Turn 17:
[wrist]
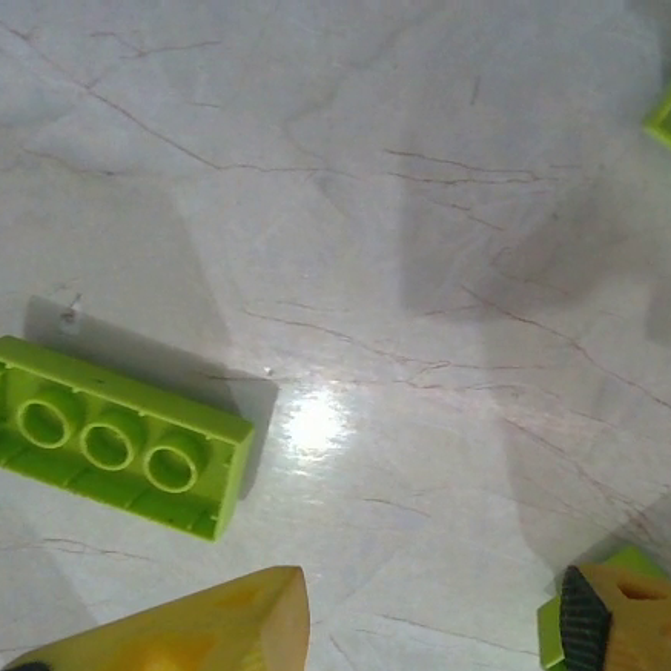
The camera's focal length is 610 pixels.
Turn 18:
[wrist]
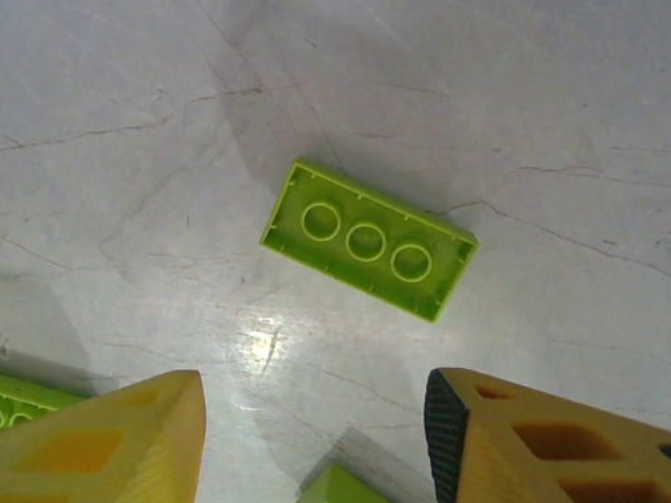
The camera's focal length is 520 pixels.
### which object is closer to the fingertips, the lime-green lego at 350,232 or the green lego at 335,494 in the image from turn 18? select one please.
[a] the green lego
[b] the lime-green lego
[b] the lime-green lego

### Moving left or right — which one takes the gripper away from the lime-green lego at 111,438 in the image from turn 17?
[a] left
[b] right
[b] right

